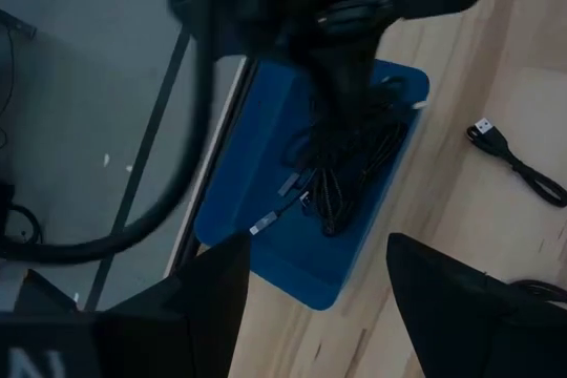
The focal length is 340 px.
- Still short of the bin located at [270, 189] after the jaws advance 10 centimetres straight ahead?
= yep
- Lateral offset, tool tip to the bin located at [270, 189] in cm?
= left by 4.2
